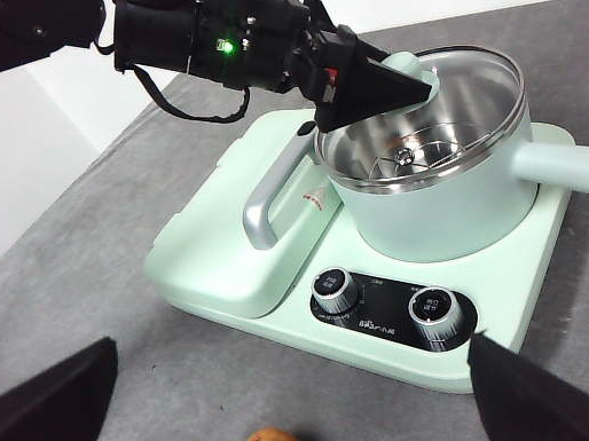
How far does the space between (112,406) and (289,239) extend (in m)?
0.258

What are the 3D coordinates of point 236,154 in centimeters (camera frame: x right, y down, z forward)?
(-6.6, -7.6, 59.2)

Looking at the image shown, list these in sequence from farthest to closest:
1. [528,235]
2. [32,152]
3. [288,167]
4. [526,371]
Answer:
[32,152] > [288,167] > [528,235] > [526,371]

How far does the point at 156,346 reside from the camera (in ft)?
1.815

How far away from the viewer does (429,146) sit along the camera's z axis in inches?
16.49

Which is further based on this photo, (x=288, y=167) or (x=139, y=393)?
(x=139, y=393)

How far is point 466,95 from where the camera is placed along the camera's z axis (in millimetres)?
407

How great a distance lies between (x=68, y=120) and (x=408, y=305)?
4.605ft

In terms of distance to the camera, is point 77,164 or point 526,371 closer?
point 526,371

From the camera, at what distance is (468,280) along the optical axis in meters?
0.378

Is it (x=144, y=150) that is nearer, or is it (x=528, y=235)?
(x=528, y=235)

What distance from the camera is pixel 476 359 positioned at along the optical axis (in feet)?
0.382

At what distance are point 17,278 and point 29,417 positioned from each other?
801 mm

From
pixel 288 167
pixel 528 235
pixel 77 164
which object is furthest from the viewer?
pixel 77 164

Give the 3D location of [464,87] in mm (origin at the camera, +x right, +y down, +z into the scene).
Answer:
(133, -104, 406)

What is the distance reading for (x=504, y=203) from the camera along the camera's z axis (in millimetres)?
373

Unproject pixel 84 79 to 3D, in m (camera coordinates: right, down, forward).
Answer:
(-0.537, -0.361, 1.331)

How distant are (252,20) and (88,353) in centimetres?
26.4

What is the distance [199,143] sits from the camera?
84.9cm

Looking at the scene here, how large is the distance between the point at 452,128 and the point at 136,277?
43.4 cm

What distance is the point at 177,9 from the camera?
316mm

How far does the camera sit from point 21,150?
143.2 centimetres

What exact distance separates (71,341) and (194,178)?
0.286 metres
